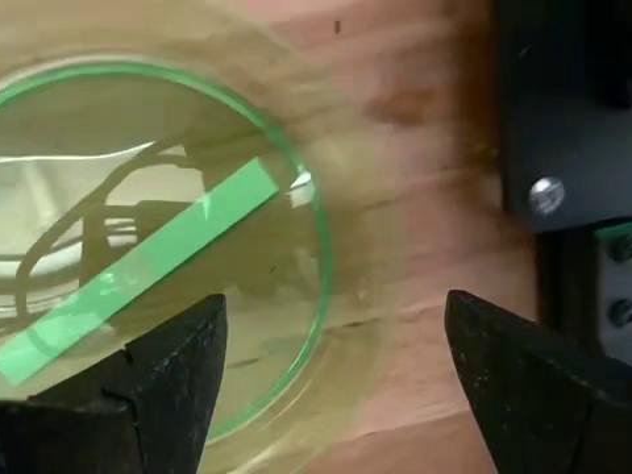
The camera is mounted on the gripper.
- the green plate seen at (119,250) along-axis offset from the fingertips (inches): 1.0
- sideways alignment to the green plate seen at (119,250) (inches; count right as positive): -2.6
